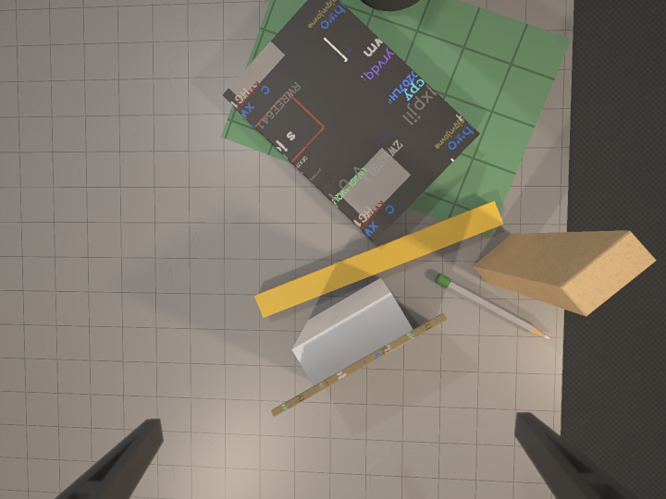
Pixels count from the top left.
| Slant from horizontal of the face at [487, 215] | 0° |
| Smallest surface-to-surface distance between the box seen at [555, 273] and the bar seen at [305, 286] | 1.6 centimeters |
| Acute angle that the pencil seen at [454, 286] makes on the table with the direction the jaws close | 30° |
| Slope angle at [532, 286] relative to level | 90° |
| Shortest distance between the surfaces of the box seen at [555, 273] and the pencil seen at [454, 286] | 1.3 centimeters |
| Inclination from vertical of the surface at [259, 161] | 90° |
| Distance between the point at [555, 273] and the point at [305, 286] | 20.4 centimeters |
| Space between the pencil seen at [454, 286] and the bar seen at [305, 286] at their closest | 2.3 centimeters |
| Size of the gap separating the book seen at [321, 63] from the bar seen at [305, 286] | 0.6 centimeters |
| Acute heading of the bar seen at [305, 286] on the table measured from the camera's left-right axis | 22° |
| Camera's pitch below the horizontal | 86° |
